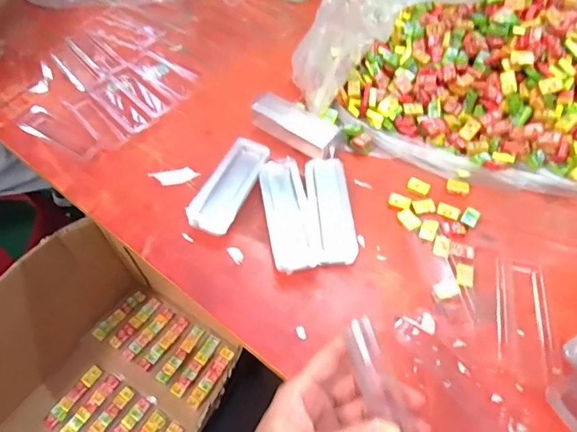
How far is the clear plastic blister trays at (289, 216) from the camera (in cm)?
50.4
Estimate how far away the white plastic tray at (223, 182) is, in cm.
53.3
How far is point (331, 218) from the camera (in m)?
0.49
